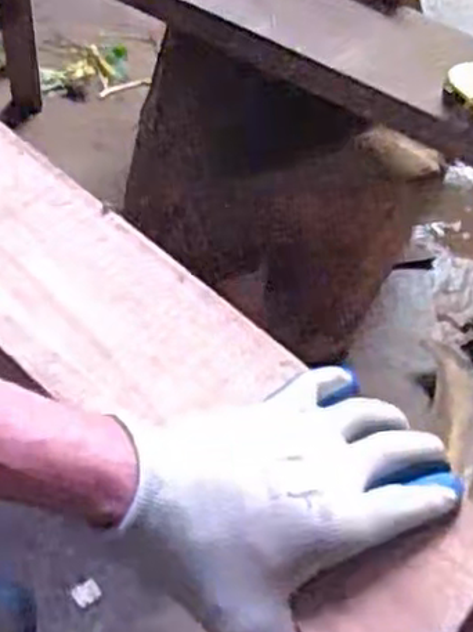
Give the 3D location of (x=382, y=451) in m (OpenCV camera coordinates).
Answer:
(0.073, 0.067, 0.480)

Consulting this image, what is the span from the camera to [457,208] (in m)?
1.48

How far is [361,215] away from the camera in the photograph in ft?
3.16

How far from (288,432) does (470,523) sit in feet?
0.35

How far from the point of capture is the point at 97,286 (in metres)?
0.55

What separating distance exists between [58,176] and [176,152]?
1.259 ft

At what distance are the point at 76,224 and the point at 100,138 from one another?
908mm

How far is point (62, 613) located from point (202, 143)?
49.3cm

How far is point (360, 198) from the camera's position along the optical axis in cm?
94.9

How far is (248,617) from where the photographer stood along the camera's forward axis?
0.42 m

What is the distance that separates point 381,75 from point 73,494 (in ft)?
1.83

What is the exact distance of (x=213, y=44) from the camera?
0.87 metres

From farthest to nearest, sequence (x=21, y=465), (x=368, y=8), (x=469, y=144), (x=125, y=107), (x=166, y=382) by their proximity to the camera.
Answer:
1. (x=125, y=107)
2. (x=368, y=8)
3. (x=469, y=144)
4. (x=166, y=382)
5. (x=21, y=465)

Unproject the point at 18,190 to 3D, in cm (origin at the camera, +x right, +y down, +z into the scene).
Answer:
(-14.8, -8.5, 59.2)

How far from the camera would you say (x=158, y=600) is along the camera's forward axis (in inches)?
37.31

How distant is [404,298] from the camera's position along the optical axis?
4.272ft

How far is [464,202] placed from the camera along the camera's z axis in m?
1.49

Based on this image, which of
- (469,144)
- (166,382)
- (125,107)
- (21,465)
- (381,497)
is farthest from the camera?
(125,107)

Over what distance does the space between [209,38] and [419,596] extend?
0.58 meters

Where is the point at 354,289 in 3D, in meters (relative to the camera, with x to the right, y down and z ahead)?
(0.133, -0.032, 1.038)

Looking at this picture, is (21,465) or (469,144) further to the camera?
(469,144)

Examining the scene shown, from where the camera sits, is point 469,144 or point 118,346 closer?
point 118,346
